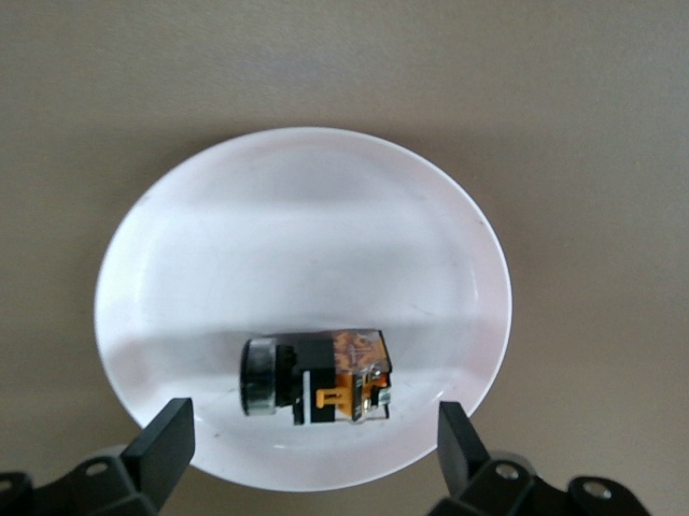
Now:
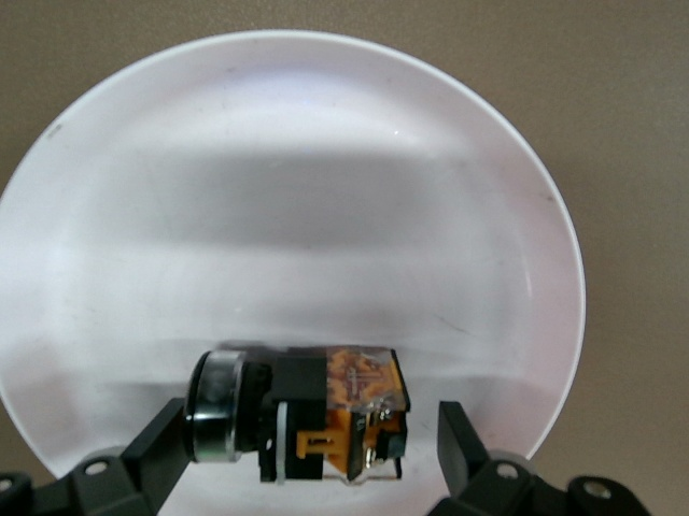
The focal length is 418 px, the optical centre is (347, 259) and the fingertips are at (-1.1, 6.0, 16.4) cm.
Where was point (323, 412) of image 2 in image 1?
[333, 376]
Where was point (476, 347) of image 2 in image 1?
[439, 324]
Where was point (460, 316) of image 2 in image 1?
[427, 304]
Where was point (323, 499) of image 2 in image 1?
[336, 435]
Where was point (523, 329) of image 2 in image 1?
[472, 310]
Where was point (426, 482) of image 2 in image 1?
[408, 422]
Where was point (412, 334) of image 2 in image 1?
[393, 317]
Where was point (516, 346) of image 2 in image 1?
[467, 322]
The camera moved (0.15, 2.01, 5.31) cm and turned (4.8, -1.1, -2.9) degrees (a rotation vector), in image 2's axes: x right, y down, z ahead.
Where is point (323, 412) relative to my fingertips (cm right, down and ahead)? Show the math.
Match in image 1: (333, 376)
Lens distortion: small
Without the rotation = (333, 376) rotated by (-4.8, 1.1, 2.9) degrees = (334, 414)
Shift in x = 334 - 323 = 11 px
Pixels from centre = 334 - 347 = -13 px
Depth = (focal length * move right - pixels from centre * move ahead) / shift = (418 * 0.15 - (-13) * 5.31) / 11 = (62.7 - (-69.03)) / 11 = 131.73 / 11 = 12.0 cm
Right of the camera = (x - centre x) * depth / focal length = (323 - 347) * 12.0 / 418 = -0.7 cm
Down from the camera = (y - centre y) * depth / focal length = (412 - 259) * 12.0 / 418 = 4.4 cm
Offset = (right, down, depth) - fingertips = (-0.7, 4.4, 12.0) - (-1.1, 6.0, 16.4) = (0.4, -1.6, -4.4) cm
Would closing now pinch that exact spot? no
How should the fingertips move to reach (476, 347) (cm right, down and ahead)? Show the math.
Match in image 1: (439, 324)
Lens distortion: small
Without the rotation = (439, 324) rotated by (-4.8, 1.1, 2.9) degrees = (445, 366)
Shift in x = 445 - 476 = -31 px
Pixels from centre = 445 - 347 = 98 px
Depth = (focal length * move right - pixels from centre * move ahead) / shift = (418 * 0.15 - 98 * 5.31) / (-31) = (62.7 - 520.38) / (-31) = -457.68 / (-31) = 14.8 cm
Right of the camera = (x - centre x) * depth / focal length = (476 - 347) * 14.8 / 418 = 4.6 cm
Down from the camera = (y - centre y) * depth / focal length = (347 - 259) * 14.8 / 418 = 3.1 cm
Offset = (right, down, depth) - fingertips = (4.6, 3.1, 14.8) - (-1.1, 6.0, 16.4) = (5.7, -2.9, -1.6) cm
Would closing now pinch that exact spot? no
